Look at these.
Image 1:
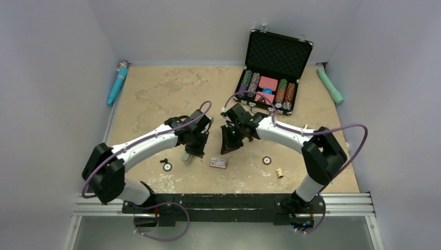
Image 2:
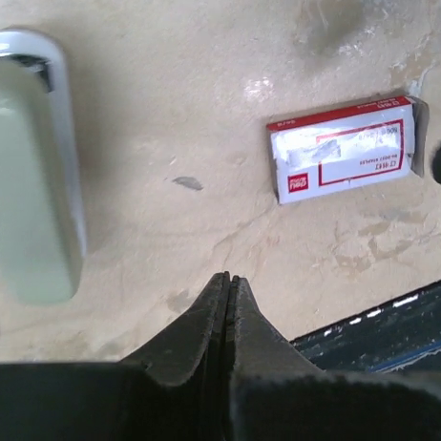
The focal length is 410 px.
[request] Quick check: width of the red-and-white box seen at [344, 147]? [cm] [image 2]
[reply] Probably around 4.2 centimeters.
